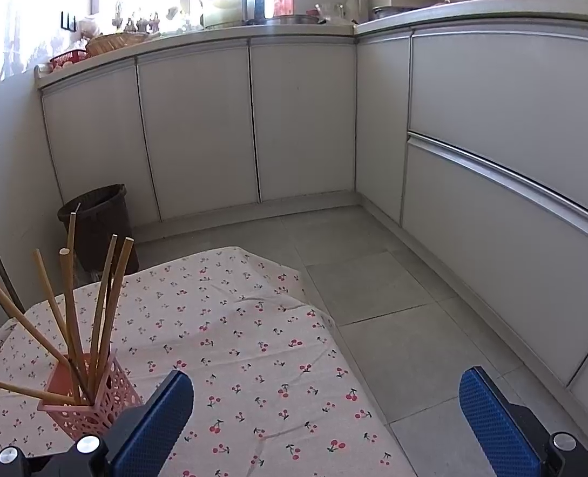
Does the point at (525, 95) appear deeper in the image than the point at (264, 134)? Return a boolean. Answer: false
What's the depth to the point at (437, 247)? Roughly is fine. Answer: 87 cm
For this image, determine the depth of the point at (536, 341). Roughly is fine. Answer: 52 cm
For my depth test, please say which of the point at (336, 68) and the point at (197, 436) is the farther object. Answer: the point at (336, 68)
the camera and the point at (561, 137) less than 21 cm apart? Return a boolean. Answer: false
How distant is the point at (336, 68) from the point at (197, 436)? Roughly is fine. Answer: 123 cm
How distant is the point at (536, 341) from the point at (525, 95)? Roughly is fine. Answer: 50 cm
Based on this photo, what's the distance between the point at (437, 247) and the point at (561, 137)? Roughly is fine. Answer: 51 cm
